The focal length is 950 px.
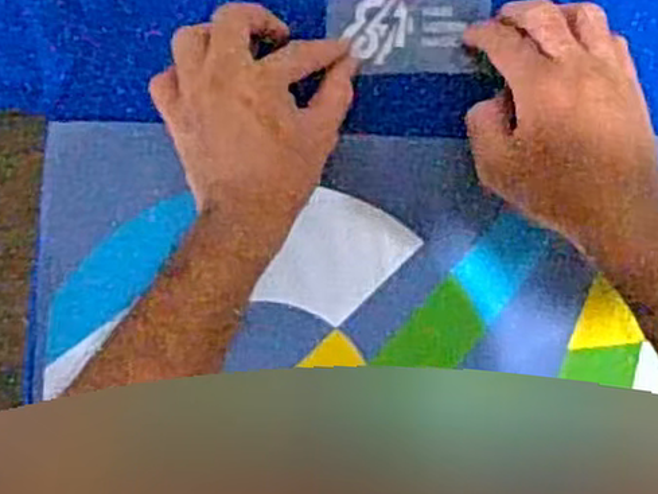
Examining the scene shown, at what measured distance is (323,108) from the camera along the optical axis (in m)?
0.542

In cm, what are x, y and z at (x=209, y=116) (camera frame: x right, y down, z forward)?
(-6.7, -7.3, 52.1)

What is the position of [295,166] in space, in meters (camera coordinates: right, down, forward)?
(-0.018, -0.044, 0.505)

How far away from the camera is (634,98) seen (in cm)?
52.6

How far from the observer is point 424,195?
0.582 meters

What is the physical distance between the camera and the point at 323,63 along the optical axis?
1.819 feet

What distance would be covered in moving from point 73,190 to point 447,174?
233 mm

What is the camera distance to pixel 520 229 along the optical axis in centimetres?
56.5

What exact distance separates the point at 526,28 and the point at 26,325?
0.353 m

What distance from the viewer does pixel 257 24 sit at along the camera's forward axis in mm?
549

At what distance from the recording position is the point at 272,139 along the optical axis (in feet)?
1.640

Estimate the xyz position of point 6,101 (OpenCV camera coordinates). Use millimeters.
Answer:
(-203, -92, 588)

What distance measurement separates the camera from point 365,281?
58.2 cm

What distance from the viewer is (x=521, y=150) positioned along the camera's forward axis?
0.513 metres
